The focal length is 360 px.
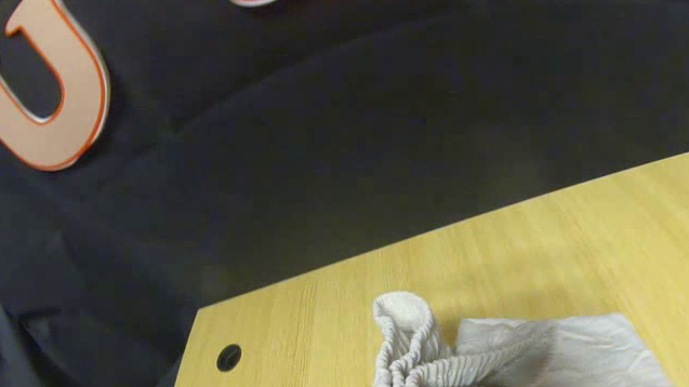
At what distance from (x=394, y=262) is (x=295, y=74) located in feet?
0.86

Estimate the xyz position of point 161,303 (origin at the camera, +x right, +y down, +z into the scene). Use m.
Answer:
(-0.302, 0.180, 0.479)

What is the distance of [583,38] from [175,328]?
0.73m

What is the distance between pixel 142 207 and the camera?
0.40 meters

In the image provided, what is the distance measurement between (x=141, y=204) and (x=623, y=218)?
566 millimetres

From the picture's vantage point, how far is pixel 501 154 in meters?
0.35

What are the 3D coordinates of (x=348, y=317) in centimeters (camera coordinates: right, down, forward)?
(0.3, 15.5, 36.3)

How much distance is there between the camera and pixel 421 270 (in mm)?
367

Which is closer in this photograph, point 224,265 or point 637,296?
point 637,296

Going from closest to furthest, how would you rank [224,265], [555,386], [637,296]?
[555,386], [637,296], [224,265]

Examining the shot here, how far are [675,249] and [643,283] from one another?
2.47 inches

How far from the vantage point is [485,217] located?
0.39 meters

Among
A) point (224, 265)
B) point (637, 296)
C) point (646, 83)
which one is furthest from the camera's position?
point (224, 265)

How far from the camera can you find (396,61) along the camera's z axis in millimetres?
298

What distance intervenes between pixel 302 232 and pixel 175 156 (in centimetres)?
18.8

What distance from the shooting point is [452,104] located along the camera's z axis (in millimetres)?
328

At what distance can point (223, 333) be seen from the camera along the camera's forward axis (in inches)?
17.60

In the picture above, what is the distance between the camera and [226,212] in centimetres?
40.7

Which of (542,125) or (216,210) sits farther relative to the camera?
(216,210)

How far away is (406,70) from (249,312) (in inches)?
15.84

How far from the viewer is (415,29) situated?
277 mm

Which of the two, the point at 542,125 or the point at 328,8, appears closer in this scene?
the point at 328,8

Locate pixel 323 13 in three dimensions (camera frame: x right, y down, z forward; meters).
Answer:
(-0.024, -0.179, 0.264)
